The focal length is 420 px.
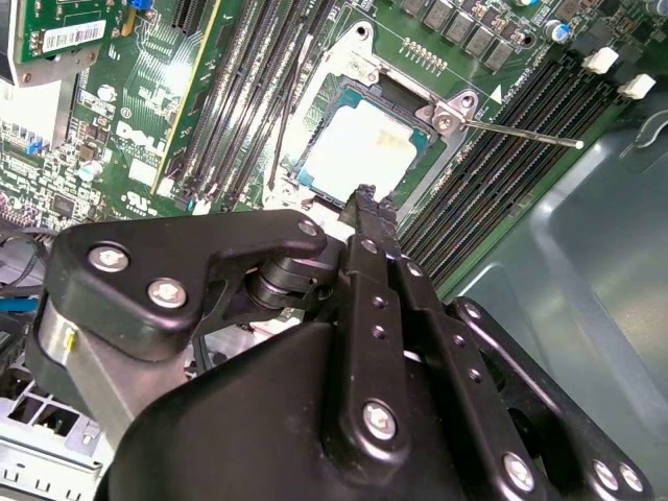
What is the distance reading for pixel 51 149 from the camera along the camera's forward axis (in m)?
0.215

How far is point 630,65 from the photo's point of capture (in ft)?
0.523

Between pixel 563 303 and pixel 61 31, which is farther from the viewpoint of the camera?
pixel 563 303

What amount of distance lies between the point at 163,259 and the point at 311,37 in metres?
0.137

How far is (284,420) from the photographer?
0.206ft

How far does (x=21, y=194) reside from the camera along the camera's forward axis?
0.234 m

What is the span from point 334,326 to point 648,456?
0.341 feet

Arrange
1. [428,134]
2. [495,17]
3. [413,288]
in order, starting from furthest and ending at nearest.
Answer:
[428,134] > [495,17] > [413,288]

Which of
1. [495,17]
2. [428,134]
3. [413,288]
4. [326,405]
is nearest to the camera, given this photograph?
[326,405]

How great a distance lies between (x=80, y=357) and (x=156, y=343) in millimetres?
14

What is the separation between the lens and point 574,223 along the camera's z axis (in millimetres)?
187

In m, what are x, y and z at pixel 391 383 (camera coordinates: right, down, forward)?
(0.010, 0.023, 0.071)

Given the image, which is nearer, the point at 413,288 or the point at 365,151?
the point at 413,288

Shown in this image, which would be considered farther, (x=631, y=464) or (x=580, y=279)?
(x=580, y=279)

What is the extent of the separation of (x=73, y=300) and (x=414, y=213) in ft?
0.586

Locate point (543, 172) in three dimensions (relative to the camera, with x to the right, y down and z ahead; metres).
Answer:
(0.102, -0.037, 0.199)

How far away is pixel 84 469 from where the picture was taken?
0.242 metres

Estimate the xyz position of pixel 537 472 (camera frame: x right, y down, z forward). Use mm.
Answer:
(34, 37, 67)

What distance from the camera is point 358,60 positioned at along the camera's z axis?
177 mm

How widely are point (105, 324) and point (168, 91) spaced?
16.1 cm

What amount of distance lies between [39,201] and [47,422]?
127 millimetres

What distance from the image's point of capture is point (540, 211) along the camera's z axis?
8.28 inches

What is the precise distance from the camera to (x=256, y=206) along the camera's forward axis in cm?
22.6
